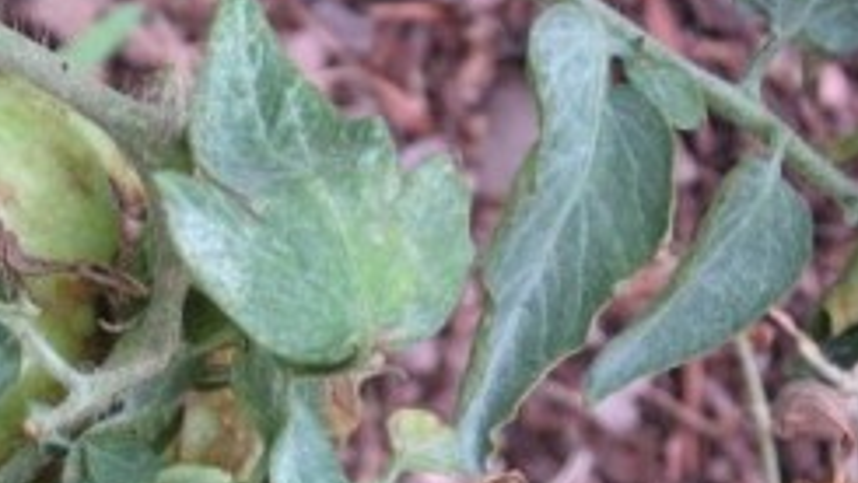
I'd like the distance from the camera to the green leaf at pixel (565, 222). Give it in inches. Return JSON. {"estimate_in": 19.8}
